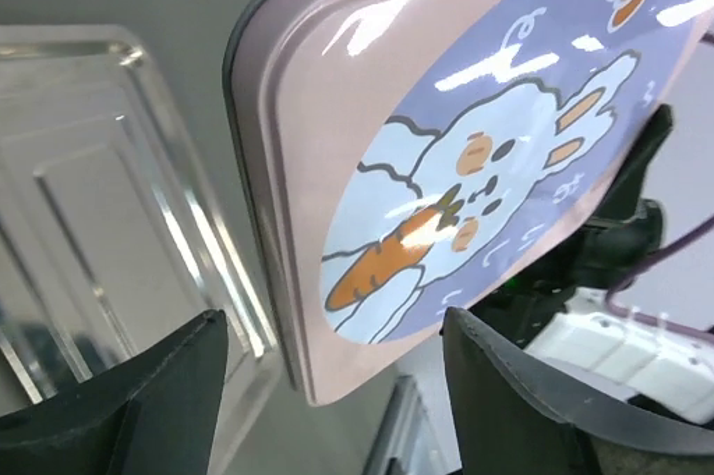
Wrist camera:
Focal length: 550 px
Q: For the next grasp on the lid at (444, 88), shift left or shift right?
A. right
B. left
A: A
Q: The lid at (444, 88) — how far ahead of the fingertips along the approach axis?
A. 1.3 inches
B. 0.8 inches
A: A
